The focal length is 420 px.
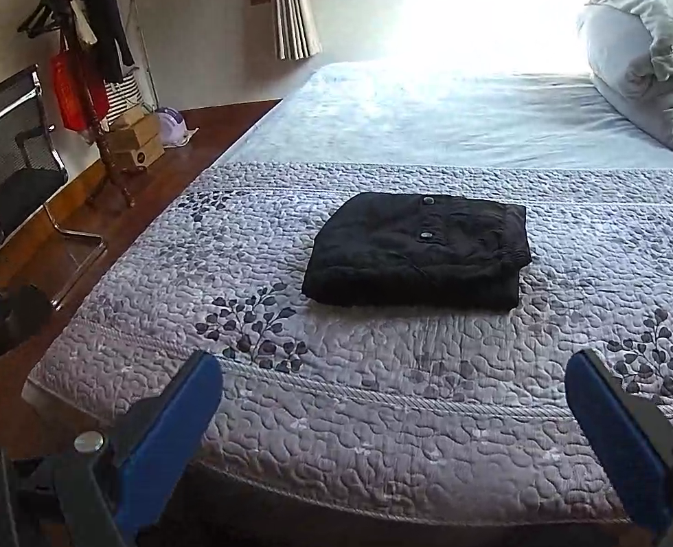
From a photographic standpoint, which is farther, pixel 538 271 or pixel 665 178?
pixel 665 178

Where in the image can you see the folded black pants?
[420,249]

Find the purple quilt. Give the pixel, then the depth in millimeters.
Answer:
(530,372), 497 millimeters

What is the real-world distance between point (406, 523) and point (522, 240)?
0.43 m

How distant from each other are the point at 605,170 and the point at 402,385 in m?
0.72

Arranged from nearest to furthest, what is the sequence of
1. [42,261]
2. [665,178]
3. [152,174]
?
[665,178] → [42,261] → [152,174]

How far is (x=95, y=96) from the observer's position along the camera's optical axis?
1868 mm

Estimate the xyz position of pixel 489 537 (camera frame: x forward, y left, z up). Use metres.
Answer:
(0.387, -0.159, -0.303)

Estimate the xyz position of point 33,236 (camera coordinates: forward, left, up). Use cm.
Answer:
(188.7, 169.1, 15.5)

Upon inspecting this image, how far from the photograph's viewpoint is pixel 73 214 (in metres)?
2.18

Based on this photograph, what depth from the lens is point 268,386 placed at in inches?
21.81

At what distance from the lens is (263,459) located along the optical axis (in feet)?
1.55

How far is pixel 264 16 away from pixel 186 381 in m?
2.57

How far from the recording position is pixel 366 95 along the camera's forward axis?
4.585 feet

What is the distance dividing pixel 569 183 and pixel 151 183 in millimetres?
2213

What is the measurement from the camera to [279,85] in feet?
7.89

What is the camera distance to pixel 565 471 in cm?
38.3

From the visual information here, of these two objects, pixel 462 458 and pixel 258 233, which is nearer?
pixel 462 458

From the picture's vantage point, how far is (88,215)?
2.13 m
